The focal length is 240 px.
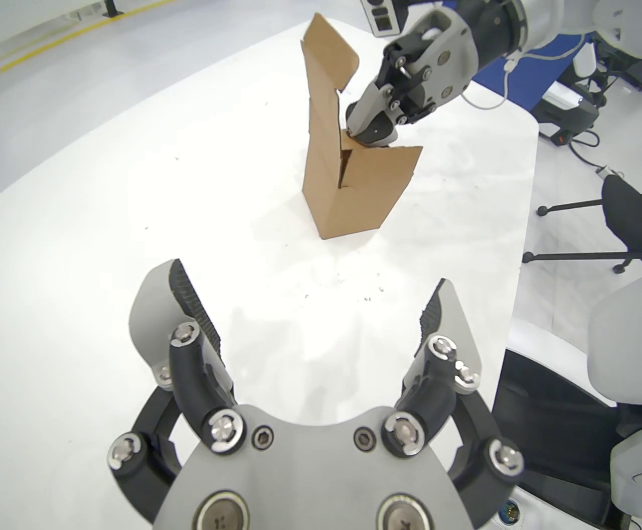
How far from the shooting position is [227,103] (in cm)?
37.0

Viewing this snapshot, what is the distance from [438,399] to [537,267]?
160.6 cm

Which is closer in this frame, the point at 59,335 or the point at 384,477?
the point at 384,477

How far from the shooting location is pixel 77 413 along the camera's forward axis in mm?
177

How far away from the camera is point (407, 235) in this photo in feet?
1.005

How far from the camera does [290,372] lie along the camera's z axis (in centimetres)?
21.7

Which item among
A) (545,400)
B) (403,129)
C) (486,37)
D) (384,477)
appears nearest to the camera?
(384,477)

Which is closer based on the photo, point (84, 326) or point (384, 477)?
point (384, 477)

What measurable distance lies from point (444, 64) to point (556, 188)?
2107mm

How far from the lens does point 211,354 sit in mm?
82

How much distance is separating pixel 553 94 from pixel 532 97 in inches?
37.06

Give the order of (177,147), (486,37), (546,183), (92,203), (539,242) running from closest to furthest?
1. (486,37)
2. (92,203)
3. (177,147)
4. (539,242)
5. (546,183)

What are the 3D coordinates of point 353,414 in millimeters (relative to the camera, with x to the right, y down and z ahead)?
(37, 127, 210)

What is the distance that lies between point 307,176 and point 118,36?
258.5cm

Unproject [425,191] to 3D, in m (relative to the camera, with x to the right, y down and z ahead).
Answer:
(0.165, -0.117, 0.347)

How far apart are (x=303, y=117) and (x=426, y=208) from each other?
242 millimetres

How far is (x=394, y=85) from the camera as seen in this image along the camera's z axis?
0.666ft

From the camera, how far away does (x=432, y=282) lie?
282 millimetres

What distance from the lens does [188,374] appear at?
0.068 m

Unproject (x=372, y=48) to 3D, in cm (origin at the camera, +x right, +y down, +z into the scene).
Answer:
(13.9, -51.3, 52.5)

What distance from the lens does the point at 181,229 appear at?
0.865 ft

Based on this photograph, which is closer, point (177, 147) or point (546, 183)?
point (177, 147)

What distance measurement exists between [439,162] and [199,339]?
1.426 feet
